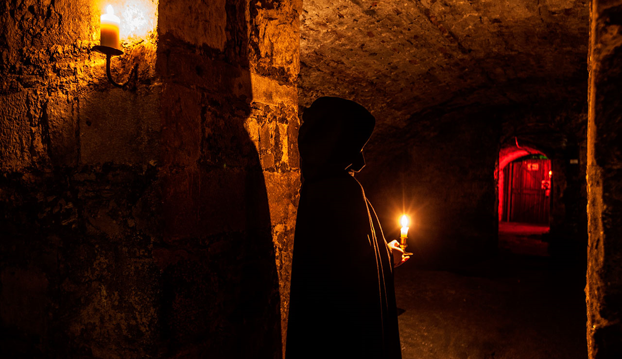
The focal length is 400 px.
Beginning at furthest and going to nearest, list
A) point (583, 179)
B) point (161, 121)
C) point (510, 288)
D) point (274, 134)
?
point (583, 179)
point (510, 288)
point (274, 134)
point (161, 121)

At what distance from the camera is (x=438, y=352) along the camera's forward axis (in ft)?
10.2

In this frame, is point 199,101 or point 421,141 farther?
point 421,141

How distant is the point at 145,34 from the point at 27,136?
756 mm

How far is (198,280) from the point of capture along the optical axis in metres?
1.59

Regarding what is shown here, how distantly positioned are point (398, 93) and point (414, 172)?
7.90ft

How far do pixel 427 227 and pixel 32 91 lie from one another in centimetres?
626

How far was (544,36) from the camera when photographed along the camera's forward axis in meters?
3.60

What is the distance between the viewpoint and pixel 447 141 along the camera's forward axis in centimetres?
668

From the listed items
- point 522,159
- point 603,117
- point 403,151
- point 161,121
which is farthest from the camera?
point 522,159

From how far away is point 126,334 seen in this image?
1480 mm

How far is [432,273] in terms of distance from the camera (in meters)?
5.52

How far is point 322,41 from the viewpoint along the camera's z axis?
11.6ft

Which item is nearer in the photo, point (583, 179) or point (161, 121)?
point (161, 121)

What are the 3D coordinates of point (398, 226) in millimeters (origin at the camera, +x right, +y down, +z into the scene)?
(1608, 865, 7312)

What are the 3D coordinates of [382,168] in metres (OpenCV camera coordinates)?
(1.27, -0.20, 7.10)

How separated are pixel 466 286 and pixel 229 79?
4.24 metres

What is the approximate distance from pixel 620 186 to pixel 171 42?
1432mm

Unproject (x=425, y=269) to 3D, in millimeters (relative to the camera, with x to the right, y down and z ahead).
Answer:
(1756, 1377, 6059)

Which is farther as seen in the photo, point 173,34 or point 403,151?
point 403,151

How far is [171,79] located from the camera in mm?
1465

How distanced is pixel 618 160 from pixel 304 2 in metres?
2.52

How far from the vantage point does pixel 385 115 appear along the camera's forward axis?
5.35m
